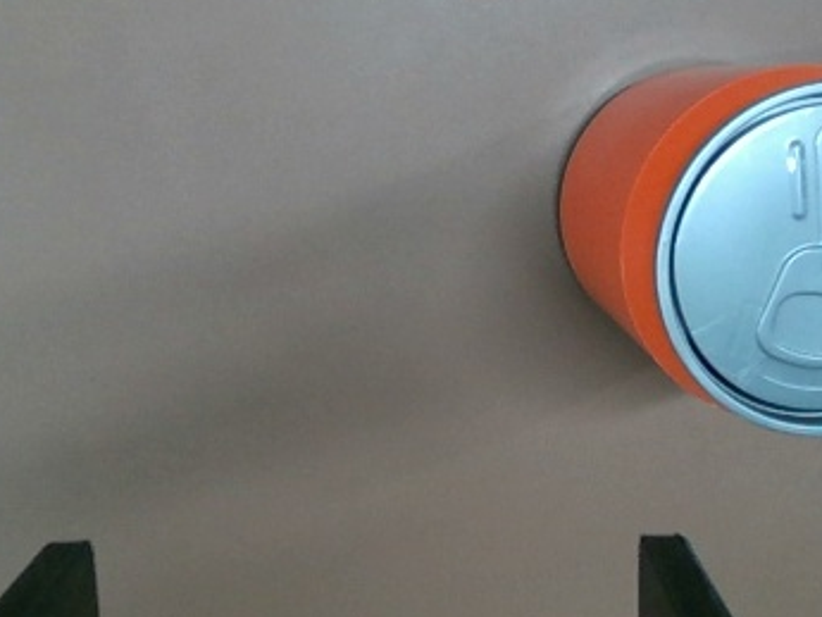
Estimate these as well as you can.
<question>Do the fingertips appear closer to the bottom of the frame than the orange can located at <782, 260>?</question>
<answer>Yes.</answer>
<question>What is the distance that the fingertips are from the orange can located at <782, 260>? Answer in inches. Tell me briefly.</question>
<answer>Something like 12.3 inches.</answer>
